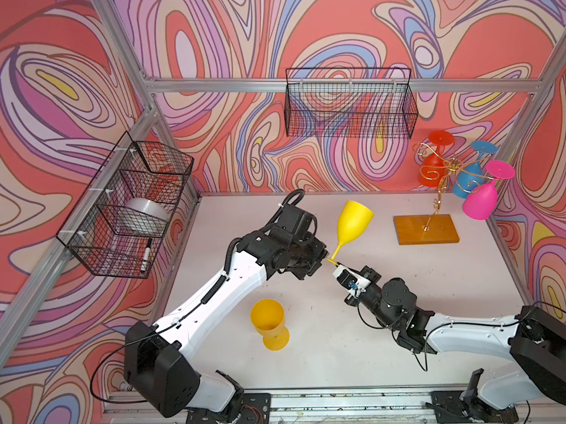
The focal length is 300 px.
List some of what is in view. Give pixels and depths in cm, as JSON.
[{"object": "magenta wine glass", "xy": [474, 207], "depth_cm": 93.5}, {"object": "orange wooden rack base", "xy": [428, 228], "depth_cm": 110.6}, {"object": "aluminium frame rail base", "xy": [374, 421], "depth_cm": 73.9}]
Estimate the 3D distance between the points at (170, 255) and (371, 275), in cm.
76.8
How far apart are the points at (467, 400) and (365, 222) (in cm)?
46.4
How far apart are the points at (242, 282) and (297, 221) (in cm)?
16.7
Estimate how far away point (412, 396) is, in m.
0.779
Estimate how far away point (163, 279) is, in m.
1.034
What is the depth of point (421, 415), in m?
0.743
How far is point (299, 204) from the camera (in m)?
0.697
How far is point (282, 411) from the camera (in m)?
0.758
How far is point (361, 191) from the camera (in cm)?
128.5
